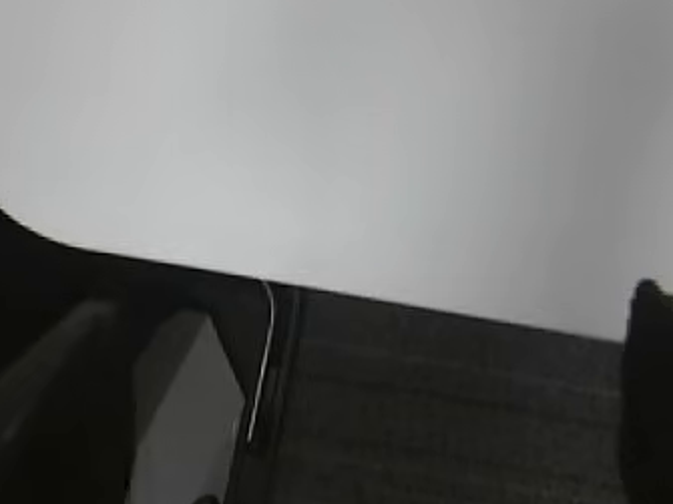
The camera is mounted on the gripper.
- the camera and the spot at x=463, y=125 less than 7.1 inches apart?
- Nope.
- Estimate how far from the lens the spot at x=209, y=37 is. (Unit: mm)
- 283 millimetres from the camera.
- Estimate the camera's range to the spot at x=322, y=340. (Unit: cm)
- The spot at x=322, y=340 sits about 112.4 centimetres away.
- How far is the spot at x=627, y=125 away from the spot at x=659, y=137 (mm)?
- Straight line: 10 millimetres.
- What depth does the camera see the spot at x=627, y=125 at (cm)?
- It's roughly 28.7 centimetres from the lens.
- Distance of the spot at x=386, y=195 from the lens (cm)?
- The depth is 29.2 centimetres.
